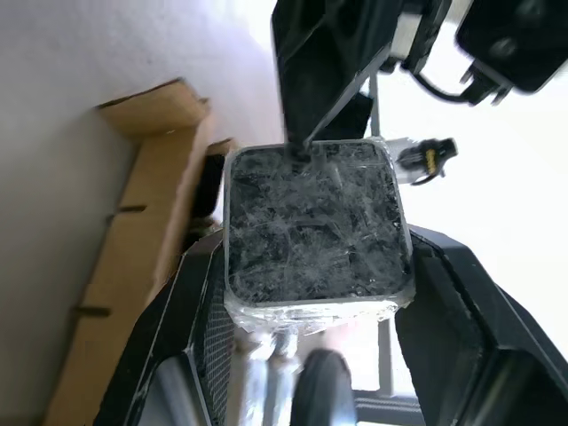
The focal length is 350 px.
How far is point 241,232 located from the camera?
0.269 ft

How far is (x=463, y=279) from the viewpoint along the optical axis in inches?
2.68

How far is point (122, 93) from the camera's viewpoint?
17.7 cm

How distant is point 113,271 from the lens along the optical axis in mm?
139

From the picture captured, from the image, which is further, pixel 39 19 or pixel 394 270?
pixel 39 19

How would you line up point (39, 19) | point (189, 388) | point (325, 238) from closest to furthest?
1. point (189, 388)
2. point (325, 238)
3. point (39, 19)

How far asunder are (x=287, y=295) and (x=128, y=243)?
0.305 ft

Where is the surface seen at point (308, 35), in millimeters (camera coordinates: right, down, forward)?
(6, -41, 82)

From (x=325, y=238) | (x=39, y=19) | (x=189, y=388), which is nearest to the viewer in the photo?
(x=189, y=388)

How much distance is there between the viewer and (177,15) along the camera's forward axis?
0.227 meters

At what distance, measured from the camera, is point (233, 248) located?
0.263ft

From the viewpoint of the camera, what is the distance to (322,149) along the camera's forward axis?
3.66 inches

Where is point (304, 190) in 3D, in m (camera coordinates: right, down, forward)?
(0.006, -0.005, 0.088)

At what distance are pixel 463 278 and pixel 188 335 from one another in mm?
53

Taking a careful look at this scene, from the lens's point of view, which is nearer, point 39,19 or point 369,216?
point 369,216

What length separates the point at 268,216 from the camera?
84 millimetres

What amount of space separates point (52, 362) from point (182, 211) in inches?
2.87

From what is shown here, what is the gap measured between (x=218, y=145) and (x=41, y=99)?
76mm

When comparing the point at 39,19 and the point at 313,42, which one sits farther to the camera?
the point at 39,19

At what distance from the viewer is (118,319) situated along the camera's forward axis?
12.8 centimetres

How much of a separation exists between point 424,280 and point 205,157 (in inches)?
5.04

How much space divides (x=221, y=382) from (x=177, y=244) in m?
0.080

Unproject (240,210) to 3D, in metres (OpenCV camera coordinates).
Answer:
(-0.009, 0.000, 0.085)
